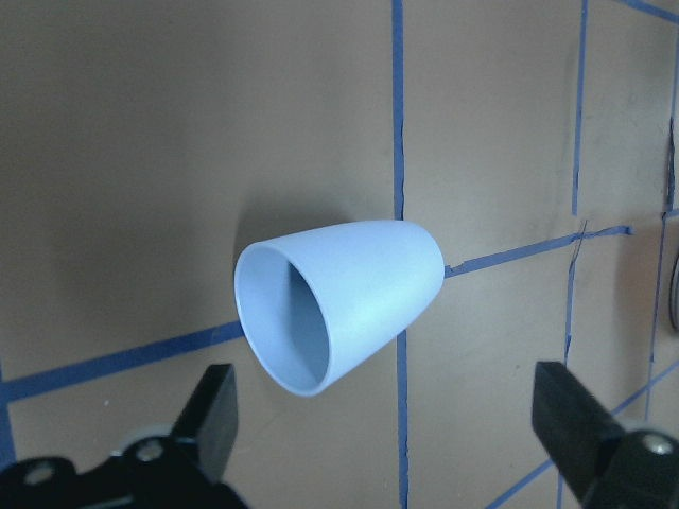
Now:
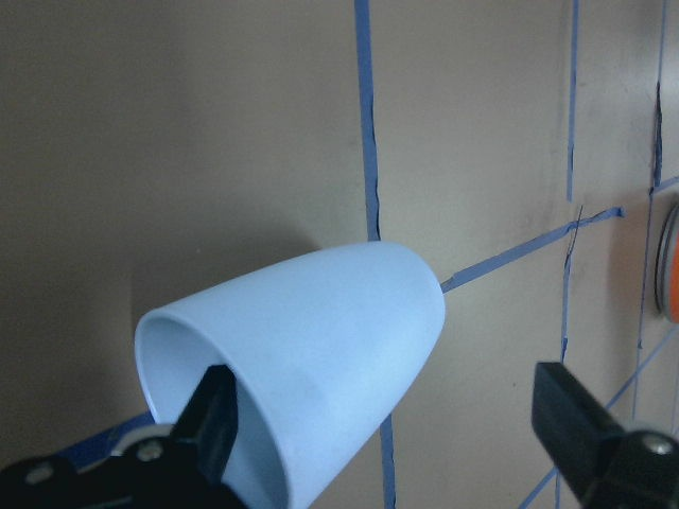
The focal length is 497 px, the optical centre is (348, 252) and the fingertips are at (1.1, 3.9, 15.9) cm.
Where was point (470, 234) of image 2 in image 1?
[479, 231]
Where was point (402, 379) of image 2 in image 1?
[405, 308]
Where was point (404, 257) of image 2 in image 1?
[419, 232]
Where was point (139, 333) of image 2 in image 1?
[241, 259]
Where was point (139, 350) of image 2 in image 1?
[238, 271]
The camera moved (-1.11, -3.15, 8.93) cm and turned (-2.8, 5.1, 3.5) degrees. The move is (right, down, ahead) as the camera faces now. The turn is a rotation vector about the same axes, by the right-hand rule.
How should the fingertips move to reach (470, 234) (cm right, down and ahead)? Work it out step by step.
In image 1: (479, 231)
Lens distortion: small
With the camera's turn undone = (479, 231) rotated by (2.8, -5.1, -3.5) degrees = (431, 201)
Disparity in x = 431 - 470 = -39 px
Pixels from centre = 431 - 348 = 83 px
Depth = (focal length * move right - pixels from centre * move ahead) / disparity = (497 * (-1.11) - 83 * 8.93) / (-39) = (-551.67 - 741.19) / (-39) = -1292.86 / (-39) = 33.2 cm
Right of the camera = (x - centre x) * depth / focal length = (470 - 348) * 33.2 / 497 = 8.1 cm
Down from the camera = (y - centre y) * depth / focal length = (234 - 252) * 33.2 / 497 = -1.2 cm
From the fingertips = (right, down, depth) - fingertips = (8.1, -1.2, 33.2) - (1.1, 3.9, 15.9) = (7.0, -5.1, 17.3) cm
Between the fingers? no
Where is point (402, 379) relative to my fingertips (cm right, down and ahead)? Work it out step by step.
In image 1: (405, 308)
Lens distortion: small
With the camera's turn undone = (405, 308) rotated by (2.8, -5.1, -3.5) degrees = (363, 281)
Disparity in y = 281 - 379 = -98 px
Pixels from centre = 281 - 252 = 29 px
Depth = (focal length * move down - pixels from centre * move ahead) / disparity = (497 * (-3.15) - 29 * 8.93) / (-98) = (-1565.55 - 258.97) / (-98) = -1824.52 / (-98) = 18.6 cm
Right of the camera = (x - centre x) * depth / focal length = (402 - 348) * 18.6 / 497 = 2.0 cm
Down from the camera = (y - centre y) * depth / focal length = (379 - 252) * 18.6 / 497 = 4.8 cm
From the fingertips = (right, down, depth) - fingertips = (2.0, 4.8, 18.6) - (1.1, 3.9, 15.9) = (0.9, 0.9, 2.7) cm
Between the fingers? no
